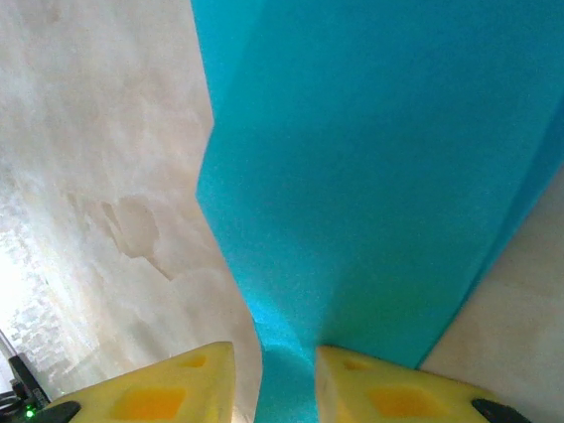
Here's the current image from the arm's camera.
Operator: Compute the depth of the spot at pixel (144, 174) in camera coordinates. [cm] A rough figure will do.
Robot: Approximately 12 cm.
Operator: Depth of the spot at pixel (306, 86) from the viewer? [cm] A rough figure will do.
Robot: The depth is 7 cm.
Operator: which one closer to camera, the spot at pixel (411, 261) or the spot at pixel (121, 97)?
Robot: That's the spot at pixel (411, 261).
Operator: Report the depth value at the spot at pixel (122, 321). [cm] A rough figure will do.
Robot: Looks like 18 cm.
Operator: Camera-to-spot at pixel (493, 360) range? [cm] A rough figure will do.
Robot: Depth: 6 cm.
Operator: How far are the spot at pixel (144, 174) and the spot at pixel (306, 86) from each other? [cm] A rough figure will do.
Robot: It's about 7 cm.
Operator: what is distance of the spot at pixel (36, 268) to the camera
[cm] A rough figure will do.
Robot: It's 26 cm away.
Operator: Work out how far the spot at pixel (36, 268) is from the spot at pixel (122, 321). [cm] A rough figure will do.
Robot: Somewhere around 13 cm.
